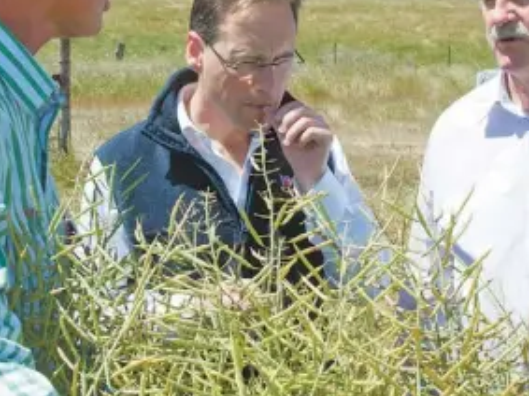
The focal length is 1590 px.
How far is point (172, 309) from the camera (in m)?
1.58
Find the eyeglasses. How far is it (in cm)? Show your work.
Position in the image: (257, 66)
Opposite edges: (221, 62), (303, 62)
Span in pixels = 303 - 221 = 82 px
Actual span ≈ 13.2 cm
Depth = focal length * actual span / span in pixels = 1590 * 13.2 / 82 = 256.0 cm
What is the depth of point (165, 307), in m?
1.58
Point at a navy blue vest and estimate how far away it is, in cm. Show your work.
Position in the image: (197, 187)
Opposite edges: (111, 139), (322, 256)
Span in pixels = sqrt((322 - 111)^2 + (256 - 139)^2) = 241 px
Actual span ≈ 37.1 cm
Depth = focal length * actual span / span in pixels = 1590 * 37.1 / 241 = 244.8 cm
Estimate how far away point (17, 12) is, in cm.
175.4
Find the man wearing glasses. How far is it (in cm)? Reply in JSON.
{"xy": [232, 146], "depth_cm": 255.8}
